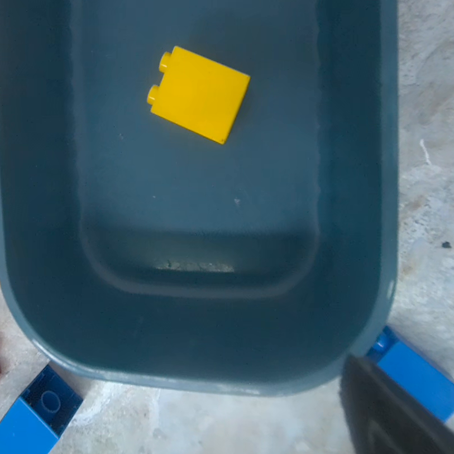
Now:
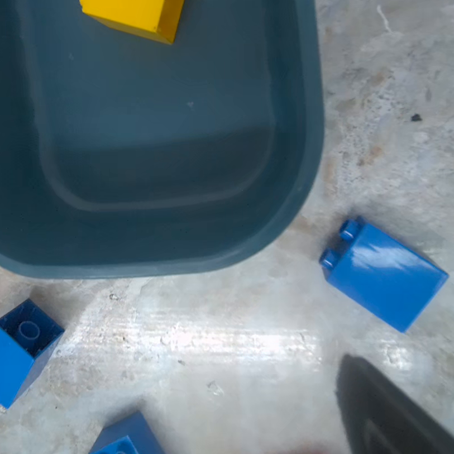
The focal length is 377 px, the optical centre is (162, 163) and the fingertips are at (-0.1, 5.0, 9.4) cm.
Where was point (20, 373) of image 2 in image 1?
[41, 452]
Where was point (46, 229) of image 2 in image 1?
[88, 315]
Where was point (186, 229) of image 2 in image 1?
[232, 333]
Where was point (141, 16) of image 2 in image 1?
[211, 128]
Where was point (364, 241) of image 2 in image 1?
[394, 353]
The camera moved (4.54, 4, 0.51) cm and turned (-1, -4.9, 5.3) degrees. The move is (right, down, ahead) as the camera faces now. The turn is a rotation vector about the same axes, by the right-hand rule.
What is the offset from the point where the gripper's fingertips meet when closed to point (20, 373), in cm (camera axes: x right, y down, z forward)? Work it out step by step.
Same point in image 1: (41, 452)
Lens distortion: small
With the camera's turn undone = (41, 452) rotated by (1, 4.9, -5.3) degrees = (103, 444)
Disparity in x = 103 - 20 = 83 px
Pixels from centre = 103 - 162 = -59 px
Depth = (focal length × move right - pixels from centre × move ahead) / disparity = (377 × 4.54 - (-59) × 0.51) / 83 = (1711.58 - (-30.09)) / 83 = 1741.67 / 83 = 21.0 cm
Right of the camera ≈ -7.9 cm
Down from the camera ≈ 11.0 cm
Offset = (right, down, depth) - fingertips = (-7.9, 11.0, 21.0) - (-0.1, 5.0, 9.4) = (-7.8, 6.0, 11.6) cm
Between the fingers? no
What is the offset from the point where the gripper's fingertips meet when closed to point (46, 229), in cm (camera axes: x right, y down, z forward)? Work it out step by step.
Same point in image 1: (88, 315)
Lens distortion: small
With the camera's turn undone = (88, 315) rotated by (1, 4.9, -5.3) degrees = (135, 310)
Disparity in x = 135 - 46 = 89 px
Pixels from centre = 135 - 162 = -27 px
Depth = (focal length × move right - pixels from centre × move ahead) / disparity = (377 × 4.54 - (-27) × 0.51) / 89 = (1711.58 - (-13.77)) / 89 = 1725.35 / 89 = 19.4 cm
Right of the camera ≈ -5.9 cm
Down from the camera ≈ 3.1 cm
Offset = (right, down, depth) - fingertips = (-5.9, 3.1, 19.4) - (-0.1, 5.0, 9.4) = (-5.8, -1.9, 10.0) cm
Between the fingers? no
